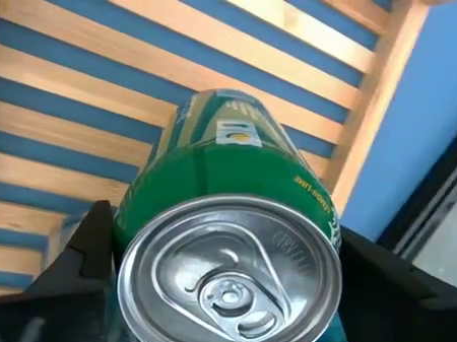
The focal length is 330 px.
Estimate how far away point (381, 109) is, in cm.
23.2
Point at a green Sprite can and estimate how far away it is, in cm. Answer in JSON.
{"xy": [227, 226], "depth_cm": 7.6}
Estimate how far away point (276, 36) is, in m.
0.206
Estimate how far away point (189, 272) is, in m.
0.080
